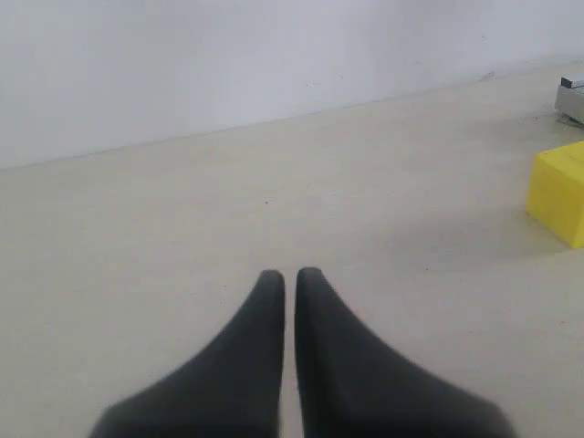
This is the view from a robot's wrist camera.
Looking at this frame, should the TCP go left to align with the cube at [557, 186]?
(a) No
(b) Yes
a
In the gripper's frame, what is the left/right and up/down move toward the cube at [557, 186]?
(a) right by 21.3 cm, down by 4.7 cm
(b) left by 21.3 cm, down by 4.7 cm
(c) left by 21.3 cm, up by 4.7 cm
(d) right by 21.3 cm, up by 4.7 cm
a
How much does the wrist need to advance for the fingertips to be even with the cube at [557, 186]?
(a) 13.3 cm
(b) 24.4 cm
b
